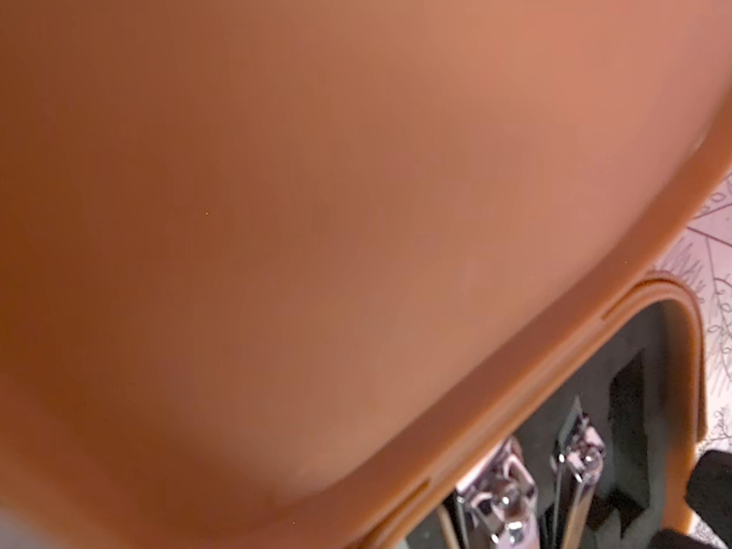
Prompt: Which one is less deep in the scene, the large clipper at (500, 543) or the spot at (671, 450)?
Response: the large clipper at (500, 543)

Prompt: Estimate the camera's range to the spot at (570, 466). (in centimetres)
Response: 11.5 cm

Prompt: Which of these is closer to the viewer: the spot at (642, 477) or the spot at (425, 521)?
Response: the spot at (425, 521)

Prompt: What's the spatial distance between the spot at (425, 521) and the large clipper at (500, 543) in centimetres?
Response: 1.9 cm

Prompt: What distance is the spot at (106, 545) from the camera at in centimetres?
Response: 7.5 cm

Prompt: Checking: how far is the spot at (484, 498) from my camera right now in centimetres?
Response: 9.7 cm

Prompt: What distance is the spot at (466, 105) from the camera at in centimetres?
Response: 7.7 cm

